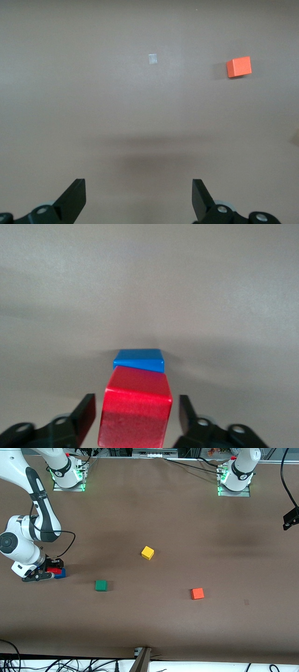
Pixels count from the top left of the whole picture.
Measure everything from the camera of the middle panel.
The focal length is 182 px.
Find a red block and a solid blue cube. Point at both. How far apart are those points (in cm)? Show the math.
Red block: at (136, 411), depth: about 12.8 cm
Solid blue cube: at (139, 359), depth: about 17.4 cm
Gap across the image: about 3.1 cm
Depth gap = 17.4 - 12.8 = 4.6 cm
Distance = sqrt(gap across the image^2 + depth gap^2) = sqrt(3.1^2 + 4.6^2) = 5.5 cm
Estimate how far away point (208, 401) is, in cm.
23.3
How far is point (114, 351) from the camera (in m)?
0.217
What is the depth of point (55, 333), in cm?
21.1
